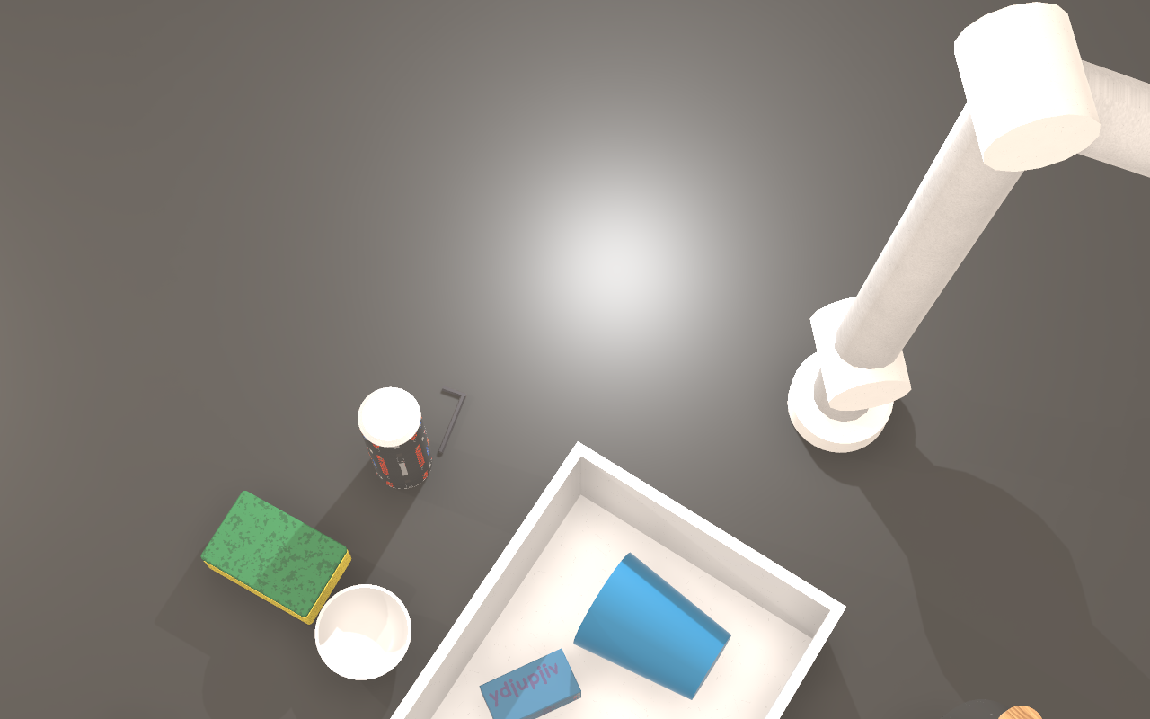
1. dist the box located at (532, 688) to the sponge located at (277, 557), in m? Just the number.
0.25
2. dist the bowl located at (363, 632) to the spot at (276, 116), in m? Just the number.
0.52
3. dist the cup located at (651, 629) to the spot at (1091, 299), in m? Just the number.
0.54
